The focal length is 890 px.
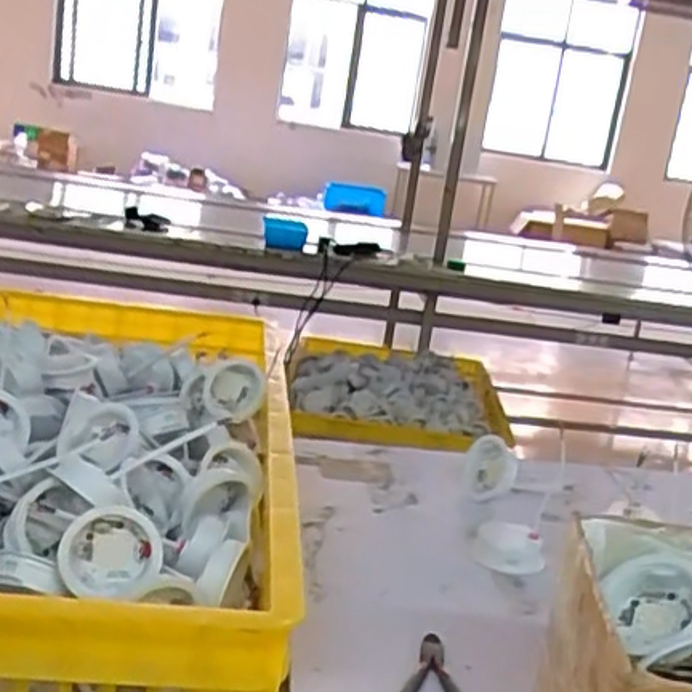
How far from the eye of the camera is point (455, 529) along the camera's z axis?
3.041ft

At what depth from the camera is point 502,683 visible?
2.191 ft

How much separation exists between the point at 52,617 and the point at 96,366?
0.499 m

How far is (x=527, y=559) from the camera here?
32.90 inches

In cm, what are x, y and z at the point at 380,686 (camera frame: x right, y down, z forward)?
(2.5, 24.2, 62.9)

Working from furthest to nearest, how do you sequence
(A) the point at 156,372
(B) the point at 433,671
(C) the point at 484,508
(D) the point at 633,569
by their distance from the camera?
(A) the point at 156,372 > (C) the point at 484,508 > (B) the point at 433,671 > (D) the point at 633,569

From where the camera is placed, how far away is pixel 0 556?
2.209 feet

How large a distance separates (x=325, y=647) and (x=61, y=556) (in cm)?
21.1

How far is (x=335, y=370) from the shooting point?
297.6cm

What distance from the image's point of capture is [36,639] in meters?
0.563

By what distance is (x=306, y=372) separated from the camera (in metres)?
2.964

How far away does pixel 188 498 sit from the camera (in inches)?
31.65

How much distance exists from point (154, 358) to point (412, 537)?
0.416 meters

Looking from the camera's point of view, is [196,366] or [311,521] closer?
[311,521]

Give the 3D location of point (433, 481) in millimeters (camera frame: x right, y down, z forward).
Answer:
(101, 157, 1022)

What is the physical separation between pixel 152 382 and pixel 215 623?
58.8 centimetres

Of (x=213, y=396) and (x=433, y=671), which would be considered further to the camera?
(x=213, y=396)

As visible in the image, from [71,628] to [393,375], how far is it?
8.018 ft

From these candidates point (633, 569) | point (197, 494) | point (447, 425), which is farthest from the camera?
point (447, 425)

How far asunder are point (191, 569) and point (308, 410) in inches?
75.60

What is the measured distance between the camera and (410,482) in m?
1.023

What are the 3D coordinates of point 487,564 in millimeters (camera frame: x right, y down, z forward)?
(135, 208, 840)

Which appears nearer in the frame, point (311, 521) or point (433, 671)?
point (433, 671)
